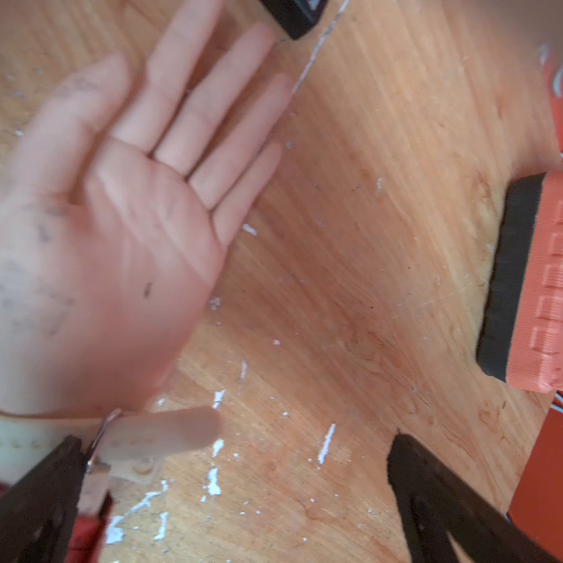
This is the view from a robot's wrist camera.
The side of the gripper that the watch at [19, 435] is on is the left.
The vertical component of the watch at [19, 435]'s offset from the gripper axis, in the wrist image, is 2 mm up.
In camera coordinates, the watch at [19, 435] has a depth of 99 mm.
